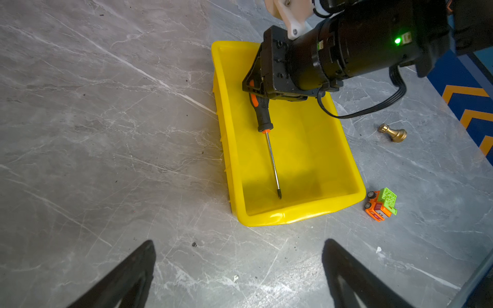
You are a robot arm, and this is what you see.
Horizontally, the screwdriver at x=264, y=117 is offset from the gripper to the right.
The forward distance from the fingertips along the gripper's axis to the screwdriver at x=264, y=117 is 8in.
